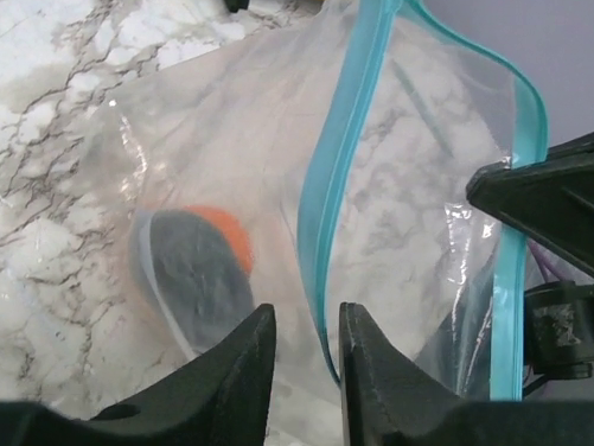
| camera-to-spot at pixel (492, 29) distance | 67.6 centimetres. |
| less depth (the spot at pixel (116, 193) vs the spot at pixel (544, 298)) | The spot at pixel (116, 193). |
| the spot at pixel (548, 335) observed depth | 44.1 centimetres. |
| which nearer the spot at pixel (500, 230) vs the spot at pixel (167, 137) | The spot at pixel (500, 230). |
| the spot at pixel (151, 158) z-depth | 38.7 centimetres. |
